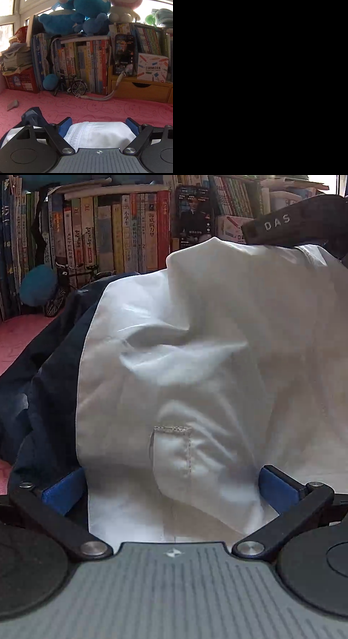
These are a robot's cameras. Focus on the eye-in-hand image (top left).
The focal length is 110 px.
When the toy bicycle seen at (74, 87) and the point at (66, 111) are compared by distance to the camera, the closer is the point at (66, 111).
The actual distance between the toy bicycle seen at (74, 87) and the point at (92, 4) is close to 35 cm.
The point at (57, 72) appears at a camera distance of 47 cm.
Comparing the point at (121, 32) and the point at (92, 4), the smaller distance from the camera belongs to the point at (92, 4).
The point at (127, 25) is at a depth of 34 cm.
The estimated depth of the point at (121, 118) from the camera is 31 cm.
